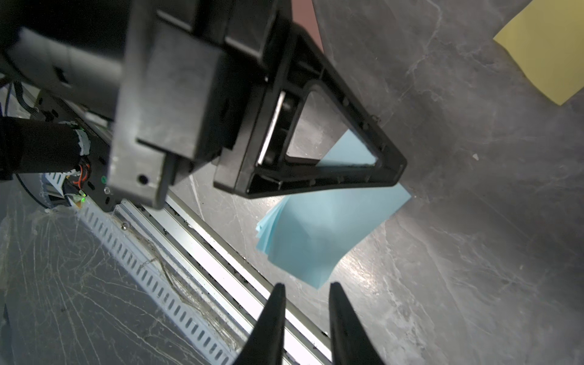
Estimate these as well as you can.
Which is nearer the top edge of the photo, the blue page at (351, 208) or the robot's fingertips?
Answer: the blue page at (351, 208)
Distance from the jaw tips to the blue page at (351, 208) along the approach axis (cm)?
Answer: 3.3cm
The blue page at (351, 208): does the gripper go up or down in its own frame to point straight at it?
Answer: up
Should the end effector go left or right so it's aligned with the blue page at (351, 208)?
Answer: right
